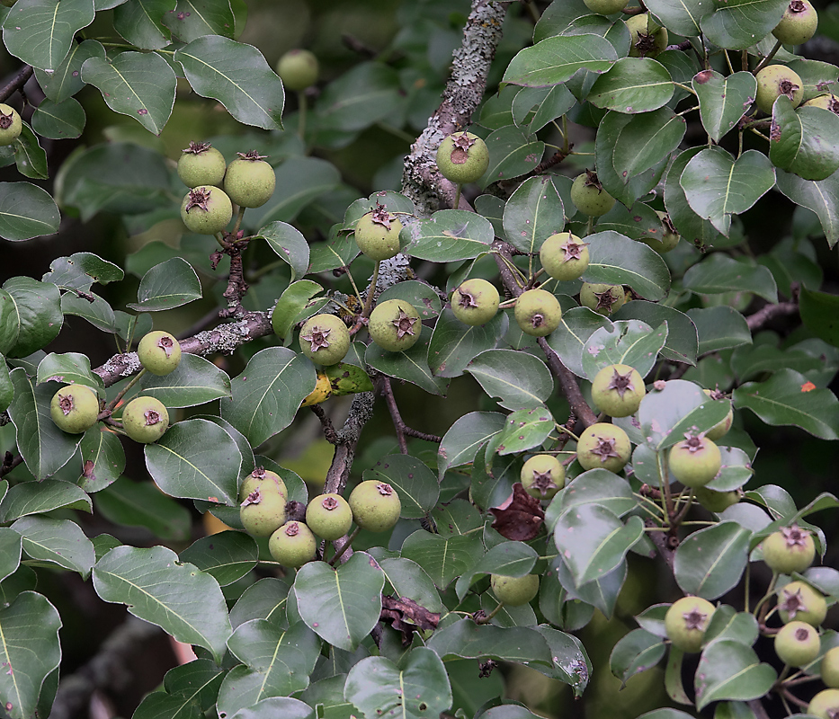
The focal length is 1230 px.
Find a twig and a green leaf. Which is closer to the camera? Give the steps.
Twig: at (394, 413), depth ~ 65.6 cm
Green leaf: at (165, 595), depth ~ 53.1 cm
Comparison: 53.1 < 65.6
Closer to the camera: green leaf
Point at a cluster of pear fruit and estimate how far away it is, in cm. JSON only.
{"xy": [318, 514], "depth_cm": 53.7}
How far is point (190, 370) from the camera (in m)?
0.582
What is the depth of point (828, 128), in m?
0.557
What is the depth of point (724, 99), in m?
0.556
